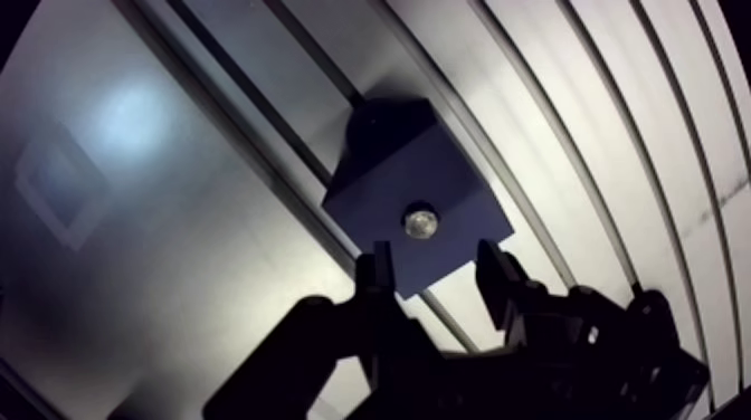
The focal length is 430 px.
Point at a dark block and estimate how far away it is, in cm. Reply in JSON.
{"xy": [405, 166], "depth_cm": 20.9}
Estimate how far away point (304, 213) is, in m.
0.297
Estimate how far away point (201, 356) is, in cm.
36.2
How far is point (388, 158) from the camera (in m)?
0.209
